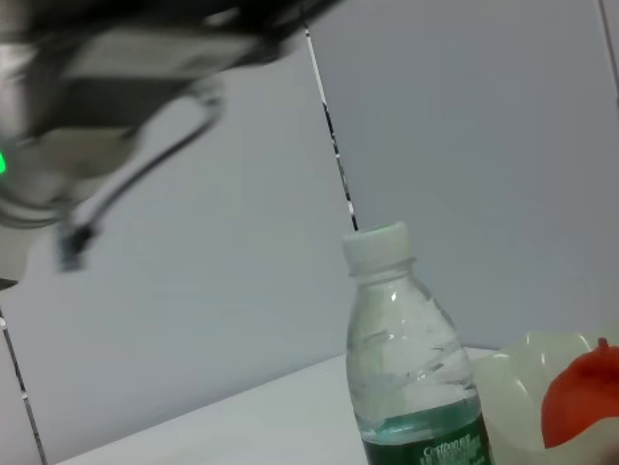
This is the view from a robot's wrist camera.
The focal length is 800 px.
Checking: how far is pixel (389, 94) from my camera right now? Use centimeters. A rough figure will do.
about 84cm
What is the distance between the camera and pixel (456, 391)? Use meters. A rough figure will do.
about 0.37m
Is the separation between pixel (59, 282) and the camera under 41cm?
no
